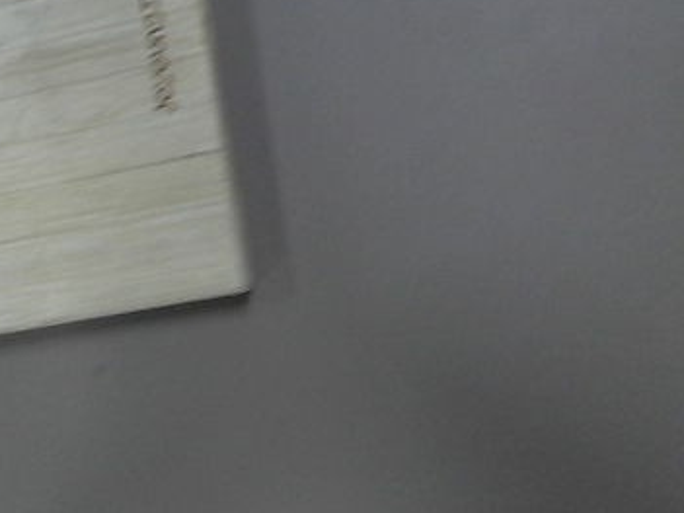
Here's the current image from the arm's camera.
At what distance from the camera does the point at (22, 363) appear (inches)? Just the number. 16.9
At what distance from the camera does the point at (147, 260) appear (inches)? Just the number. 15.9
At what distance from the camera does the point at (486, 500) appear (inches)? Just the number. 15.9
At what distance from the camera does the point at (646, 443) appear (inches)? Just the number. 15.5
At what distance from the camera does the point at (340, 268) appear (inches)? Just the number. 16.1
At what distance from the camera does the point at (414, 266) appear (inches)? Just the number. 15.9
